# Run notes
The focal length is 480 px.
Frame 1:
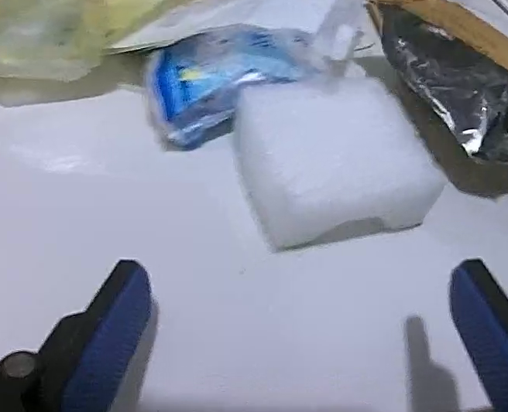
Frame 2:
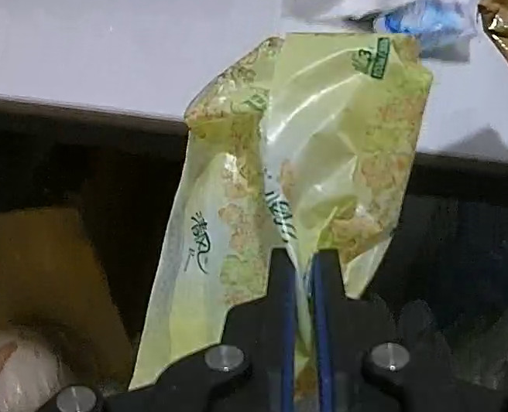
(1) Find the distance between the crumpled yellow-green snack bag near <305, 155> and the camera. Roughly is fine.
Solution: 12 centimeters.
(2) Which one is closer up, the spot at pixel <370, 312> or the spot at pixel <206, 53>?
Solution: The spot at pixel <370, 312>.
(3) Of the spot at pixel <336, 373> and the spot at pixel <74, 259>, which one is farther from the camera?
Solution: The spot at pixel <74, 259>.
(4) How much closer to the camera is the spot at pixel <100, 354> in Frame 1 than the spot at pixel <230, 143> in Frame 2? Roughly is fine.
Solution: 4 centimeters.
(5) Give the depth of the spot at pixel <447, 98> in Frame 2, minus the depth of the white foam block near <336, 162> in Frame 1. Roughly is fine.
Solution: 14 centimeters.
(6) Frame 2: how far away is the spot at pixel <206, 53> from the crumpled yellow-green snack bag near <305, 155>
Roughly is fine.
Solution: 22 centimeters.
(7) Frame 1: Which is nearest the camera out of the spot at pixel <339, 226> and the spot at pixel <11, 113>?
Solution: The spot at pixel <339, 226>.
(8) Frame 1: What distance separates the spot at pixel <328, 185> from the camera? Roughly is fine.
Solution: 15 centimeters.
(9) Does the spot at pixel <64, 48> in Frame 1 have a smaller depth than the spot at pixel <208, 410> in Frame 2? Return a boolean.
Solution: False
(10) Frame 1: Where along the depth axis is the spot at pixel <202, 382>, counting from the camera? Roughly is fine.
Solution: 13 centimeters.
